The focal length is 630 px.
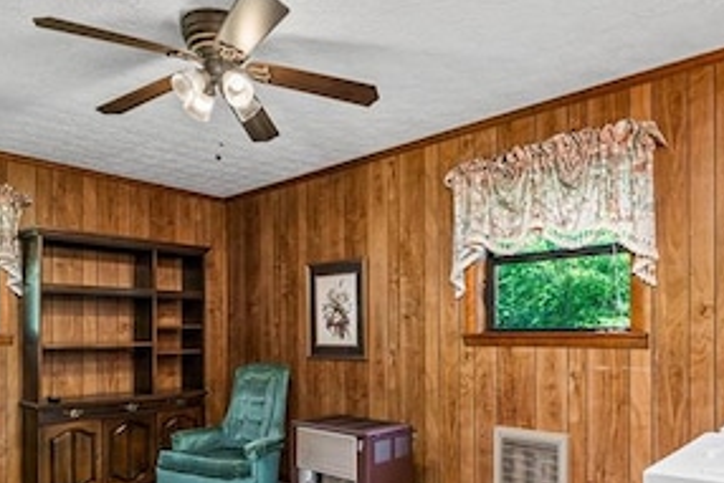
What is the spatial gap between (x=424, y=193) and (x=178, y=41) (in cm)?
188

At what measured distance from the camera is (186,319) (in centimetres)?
540

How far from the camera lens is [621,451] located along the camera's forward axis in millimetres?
3081

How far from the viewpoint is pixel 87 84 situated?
3374mm

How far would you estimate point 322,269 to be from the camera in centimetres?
485

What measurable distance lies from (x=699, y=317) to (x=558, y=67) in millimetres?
1366

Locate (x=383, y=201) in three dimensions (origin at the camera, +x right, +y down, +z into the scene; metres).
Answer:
(0.15, -0.25, 4.47)

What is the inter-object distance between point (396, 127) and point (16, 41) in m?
2.04

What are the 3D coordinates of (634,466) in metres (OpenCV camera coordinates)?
(1.37, 1.14, 3.02)

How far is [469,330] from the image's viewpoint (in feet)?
12.6

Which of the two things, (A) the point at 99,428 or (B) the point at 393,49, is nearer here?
(B) the point at 393,49

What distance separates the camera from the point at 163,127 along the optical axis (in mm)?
3977

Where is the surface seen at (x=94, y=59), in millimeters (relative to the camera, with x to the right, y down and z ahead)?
(-1213, -799, 3071)

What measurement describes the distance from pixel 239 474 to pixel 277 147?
7.15ft

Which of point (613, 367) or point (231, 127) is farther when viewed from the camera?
point (231, 127)

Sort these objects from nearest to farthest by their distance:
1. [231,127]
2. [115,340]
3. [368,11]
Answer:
[368,11], [231,127], [115,340]

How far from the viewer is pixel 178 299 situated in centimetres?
530

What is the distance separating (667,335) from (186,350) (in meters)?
3.71

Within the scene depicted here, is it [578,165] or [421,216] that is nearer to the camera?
[578,165]

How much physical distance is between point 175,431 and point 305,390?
1.06 meters

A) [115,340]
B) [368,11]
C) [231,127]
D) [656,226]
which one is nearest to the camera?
[368,11]

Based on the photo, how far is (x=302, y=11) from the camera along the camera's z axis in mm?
2621

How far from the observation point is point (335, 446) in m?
3.61
